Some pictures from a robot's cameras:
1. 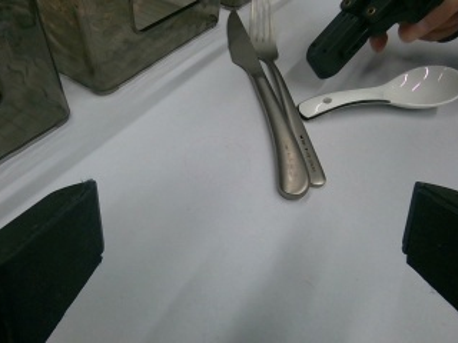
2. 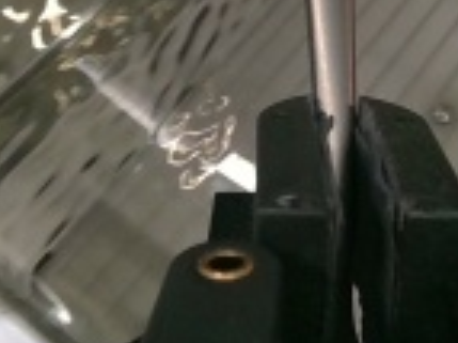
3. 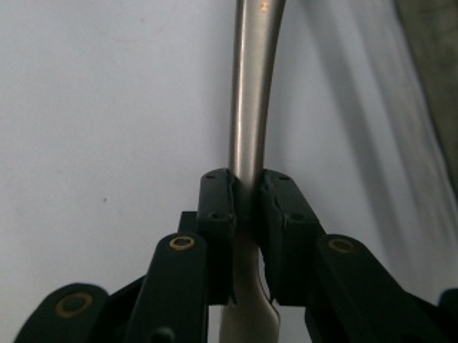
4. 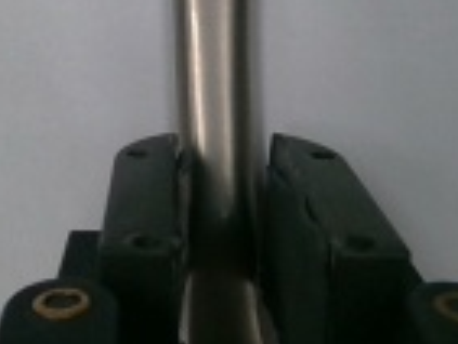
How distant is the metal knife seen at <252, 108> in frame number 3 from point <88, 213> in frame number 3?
0.082 m.
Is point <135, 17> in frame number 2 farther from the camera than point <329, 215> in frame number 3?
Yes.
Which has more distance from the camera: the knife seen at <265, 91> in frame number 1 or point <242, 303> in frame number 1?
The knife seen at <265, 91> in frame number 1.
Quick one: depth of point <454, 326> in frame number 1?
0.142 m.
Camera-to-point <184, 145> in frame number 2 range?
0.233 m.
